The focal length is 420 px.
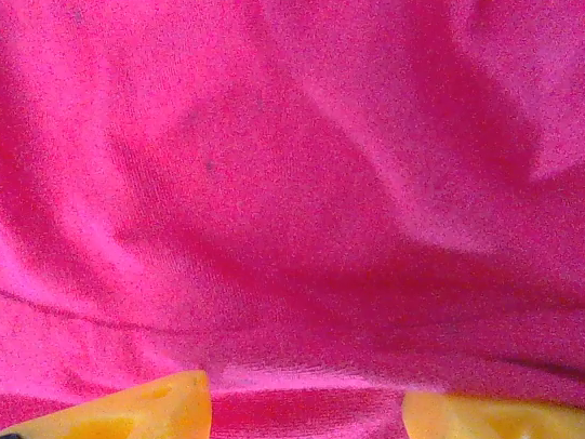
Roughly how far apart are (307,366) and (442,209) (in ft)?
0.14

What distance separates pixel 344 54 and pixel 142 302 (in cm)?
7.2

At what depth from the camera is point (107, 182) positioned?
0.10 metres

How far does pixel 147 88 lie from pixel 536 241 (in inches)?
3.20

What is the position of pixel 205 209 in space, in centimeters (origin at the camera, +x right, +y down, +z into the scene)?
(-1.9, -0.2, 9.4)

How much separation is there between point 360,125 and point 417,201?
0.059 ft

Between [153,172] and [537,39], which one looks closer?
[537,39]

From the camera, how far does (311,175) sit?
3.38 inches

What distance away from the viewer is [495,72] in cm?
7.3

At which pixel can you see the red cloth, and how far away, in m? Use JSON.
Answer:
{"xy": [306, 185], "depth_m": 0.087}

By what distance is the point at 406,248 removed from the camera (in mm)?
83

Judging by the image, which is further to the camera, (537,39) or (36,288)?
(36,288)

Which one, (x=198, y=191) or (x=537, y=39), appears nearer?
(x=537, y=39)

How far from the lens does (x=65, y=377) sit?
0.11m

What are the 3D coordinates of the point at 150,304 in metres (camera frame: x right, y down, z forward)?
(-0.034, 0.020, 0.101)

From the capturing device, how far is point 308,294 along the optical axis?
0.09 meters

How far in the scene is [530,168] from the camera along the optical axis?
7.5 cm

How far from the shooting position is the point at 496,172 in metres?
0.08
